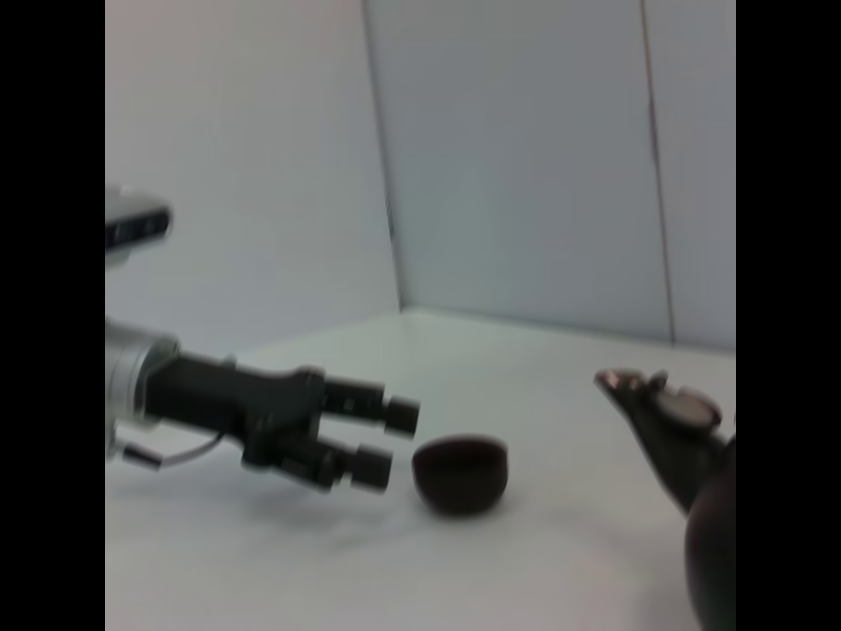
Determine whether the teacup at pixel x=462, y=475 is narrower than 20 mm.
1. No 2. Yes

1

